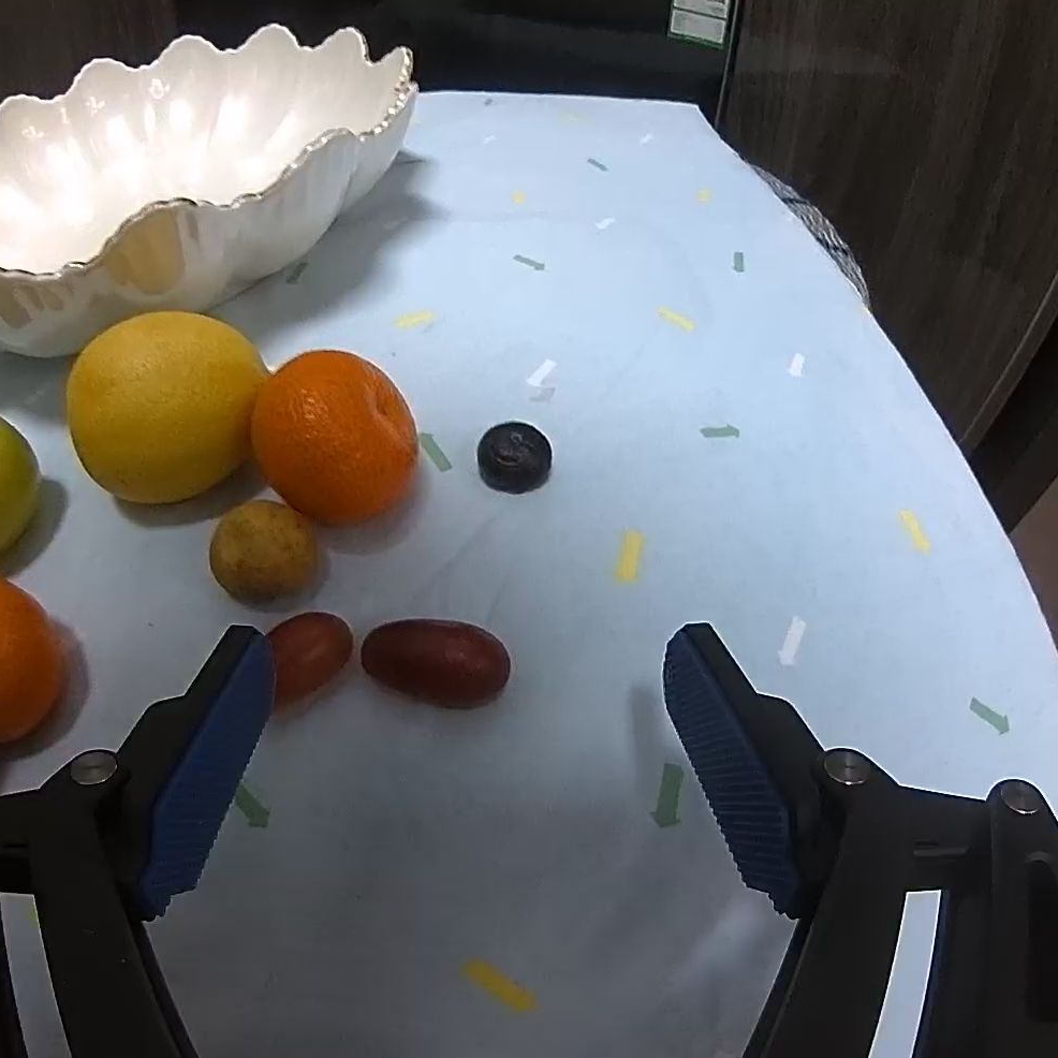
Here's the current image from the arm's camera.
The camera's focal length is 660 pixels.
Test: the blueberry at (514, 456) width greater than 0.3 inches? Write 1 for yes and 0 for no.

1

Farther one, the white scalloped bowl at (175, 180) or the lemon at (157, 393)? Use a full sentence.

Measured from the camera, the farther of the white scalloped bowl at (175, 180) and the lemon at (157, 393) is the white scalloped bowl.

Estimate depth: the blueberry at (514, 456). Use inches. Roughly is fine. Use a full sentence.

The camera sees the blueberry at (514, 456) at a depth of 7 inches.

